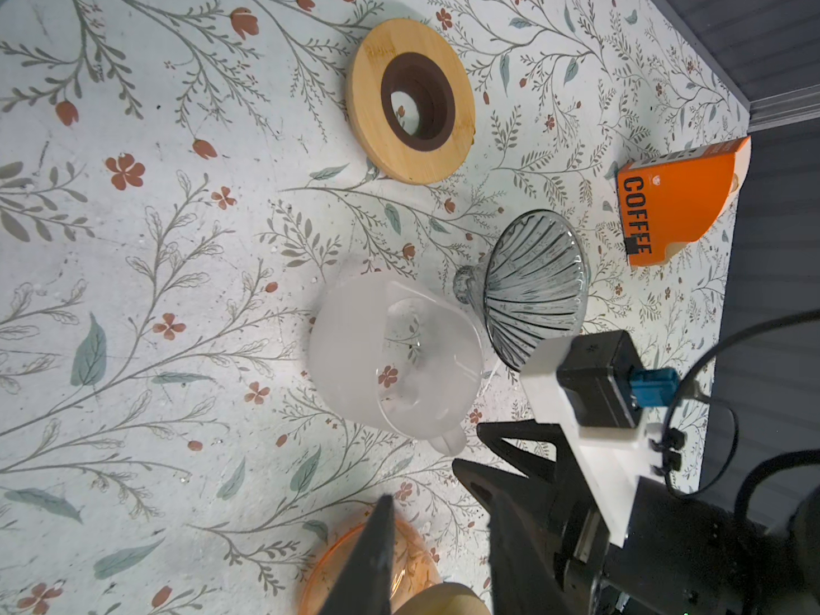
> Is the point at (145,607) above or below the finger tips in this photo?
In the photo, the point at (145,607) is below the finger tips.
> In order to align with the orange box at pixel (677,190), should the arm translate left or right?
Compared with the jaws, the orange box at pixel (677,190) is off to the right.
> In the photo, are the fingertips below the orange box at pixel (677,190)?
Yes.
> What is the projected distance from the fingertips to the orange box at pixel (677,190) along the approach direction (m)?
Measured along the approach axis, the fingertips are short of the orange box at pixel (677,190) by 0.347 meters.
